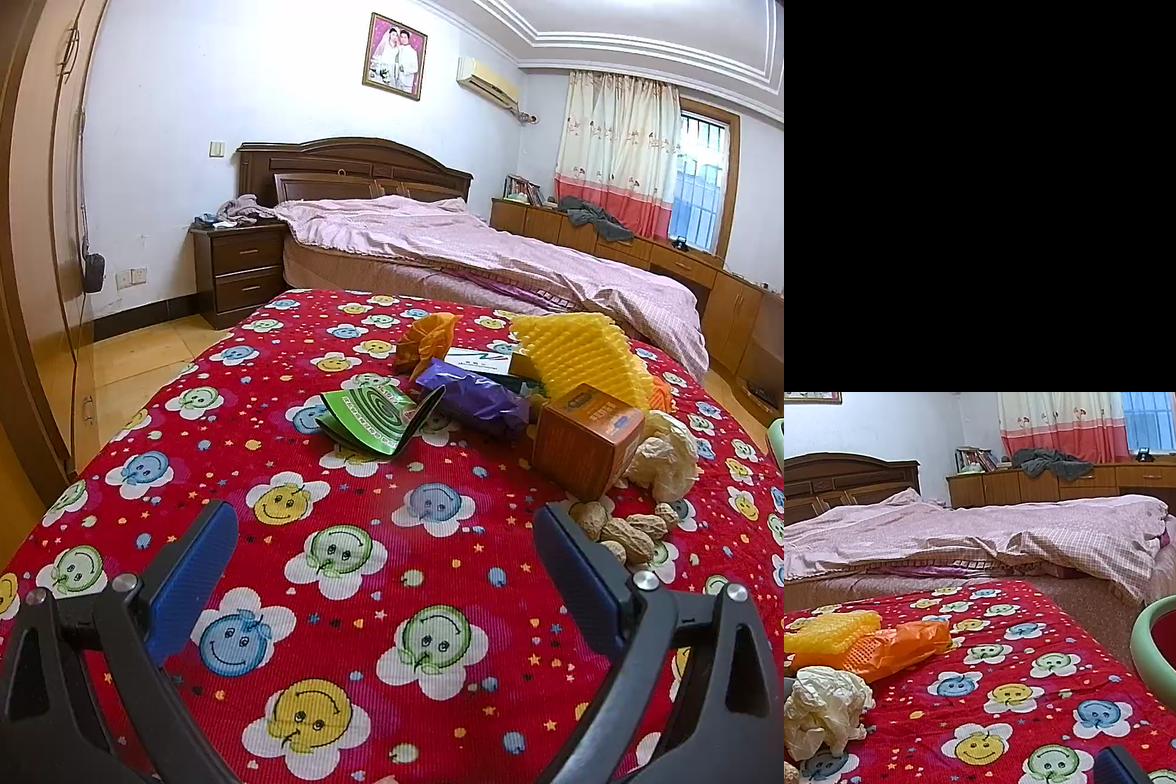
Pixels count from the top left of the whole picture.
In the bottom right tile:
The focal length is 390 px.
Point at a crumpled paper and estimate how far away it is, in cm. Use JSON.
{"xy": [826, 708], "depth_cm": 20.9}
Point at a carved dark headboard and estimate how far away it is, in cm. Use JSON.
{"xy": [798, 489], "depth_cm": 239.1}
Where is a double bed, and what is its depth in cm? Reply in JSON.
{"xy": [950, 540], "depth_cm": 112.8}
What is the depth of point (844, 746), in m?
0.216
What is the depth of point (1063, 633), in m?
0.319
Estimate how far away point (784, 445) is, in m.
2.292
